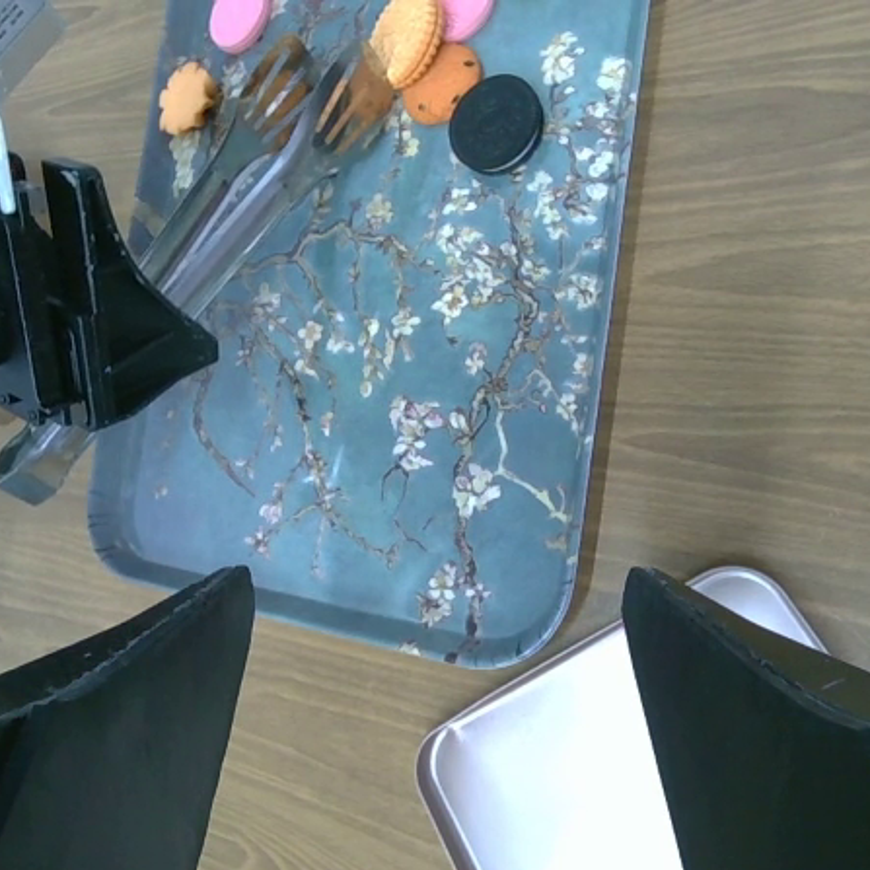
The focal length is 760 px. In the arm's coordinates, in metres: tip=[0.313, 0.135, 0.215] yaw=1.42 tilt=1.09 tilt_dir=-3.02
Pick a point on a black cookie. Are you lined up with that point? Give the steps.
Black cookie: at (493, 121)
Going straight down, the gripper lands at: (651, 563)
Offset right in the picture: about -0.061 m
Offset up in the picture: about 0.210 m
Picture right, in the arm's axes = (cos(yaw), sin(yaw)) = (cos(1.42), sin(1.42)) = (0.150, 0.989)
Picture up, in the arm's axes = (-sin(yaw), cos(yaw)) = (-0.989, 0.150)
Move = offset right * picture right + offset up * picture up = -0.061 * (0.150, 0.989) + 0.210 * (-0.989, 0.150) = (-0.217, -0.029) m
Goal = tip + move = (0.313, 0.135) + (-0.217, -0.029) = (0.096, 0.106) m
Length of the move = sqrt((-0.217)^2 + (-0.029)^2) = 0.219 m
Lined up (within 0.02 m)? 0.219 >= 0.02, so no
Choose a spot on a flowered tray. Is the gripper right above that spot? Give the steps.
Flowered tray: at (547, 390)
Going straight down, the gripper lands at: (651, 563)
Offset right in the picture: about -0.042 m
Offset up in the picture: about 0.080 m
Picture right, in the arm's axes = (cos(yaw), sin(yaw)) = (cos(1.42), sin(1.42)) = (0.150, 0.989)
Picture up, in the arm's axes = (-sin(yaw), cos(yaw)) = (-0.989, 0.150)
Move = offset right * picture right + offset up * picture up = -0.042 * (0.150, 0.989) + 0.080 * (-0.989, 0.150) = (-0.085, -0.030) m
Goal = tip + move = (0.313, 0.135) + (-0.085, -0.030) = (0.228, 0.105) m
Length of the move = sqrt((-0.085)^2 + (-0.030)^2) = 0.090 m
Lined up (within 0.02 m)? 0.090 >= 0.02, so no
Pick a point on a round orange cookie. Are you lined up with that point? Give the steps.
Round orange cookie: at (444, 86)
Going straight down, the gripper lands at: (651, 563)
Offset right in the picture: about -0.088 m
Offset up in the picture: about 0.238 m
Picture right, in the arm's axes = (cos(yaw), sin(yaw)) = (cos(1.42), sin(1.42)) = (0.150, 0.989)
Picture up, in the arm's axes = (-sin(yaw), cos(yaw)) = (-0.989, 0.150)
Move = offset right * picture right + offset up * picture up = -0.088 * (0.150, 0.989) + 0.238 * (-0.989, 0.150) = (-0.249, -0.051) m
Goal = tip + move = (0.313, 0.135) + (-0.249, -0.051) = (0.064, 0.084) m
Length of the move = sqrt((-0.249)^2 + (-0.051)^2) = 0.254 m
Lined up (within 0.02 m)? 0.254 >= 0.02, so no
